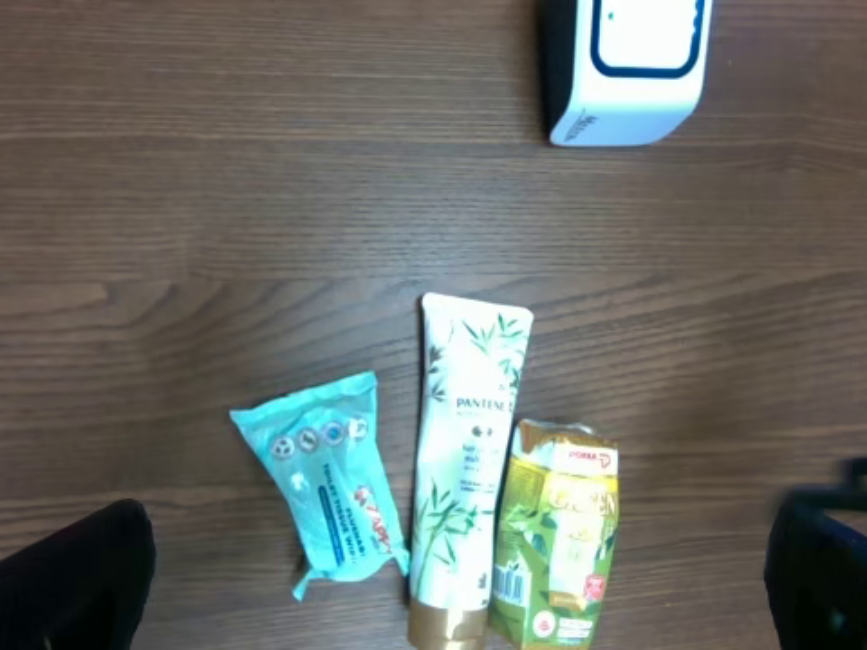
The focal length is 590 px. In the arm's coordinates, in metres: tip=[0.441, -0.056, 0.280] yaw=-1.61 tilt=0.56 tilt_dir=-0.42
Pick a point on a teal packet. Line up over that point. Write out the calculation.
Teal packet: pixel (309, 432)
Spot straight below the gripper: (347, 407)
Error right in the picture ≈ -0.021 m
Error up in the picture ≈ -0.014 m
Picture right, in the arm's axes = (cos(yaw), sin(yaw)) = (cos(-1.61), sin(-1.61)) = (-0.039, -0.999)
Picture up, in the arm's axes = (-sin(yaw), cos(yaw)) = (0.999, -0.039)
Move = error right × picture right + error up × picture up = -0.021 × (-0.039, -0.999) + (-0.014) × (0.999, -0.039) = (-0.013, 0.022) m
New position = tip + move = (0.441, -0.056) + (-0.013, 0.022) = (0.428, -0.034) m
Length of the move = √((-0.013)² + 0.022²) = 0.026 m
Lined up already (within 0.02 m)? 0.026 ≥ 0.02, so no
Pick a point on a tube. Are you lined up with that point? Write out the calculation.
Tube: pixel (474, 331)
Spot straight below the gripper: (347, 407)
Error right in the picture ≈ 0.079 m
Error up in the picture ≈ 0.048 m
Picture right, in the arm's axes = (cos(yaw), sin(yaw)) = (cos(-1.61), sin(-1.61)) = (-0.039, -0.999)
Picture up, in the arm's axes = (-sin(yaw), cos(yaw)) = (0.999, -0.039)
Move = error right × picture right + error up × picture up = 0.079 × (-0.039, -0.999) + 0.048 × (0.999, -0.039) = (0.045, -0.081) m
New position = tip + move = (0.441, -0.056) + (0.045, -0.081) = (0.486, -0.137) m
Length of the move = √(0.045² + (-0.081)²) = 0.093 m
Lined up (within 0.02 m)? 0.093 ≥ 0.02, so no
